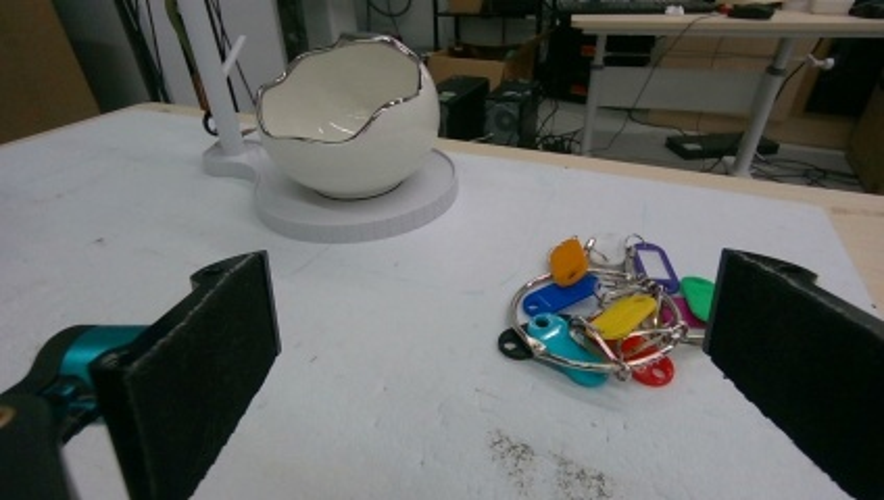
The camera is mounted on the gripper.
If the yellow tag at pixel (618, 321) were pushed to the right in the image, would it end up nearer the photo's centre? No.
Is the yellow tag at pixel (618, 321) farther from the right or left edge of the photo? Left.
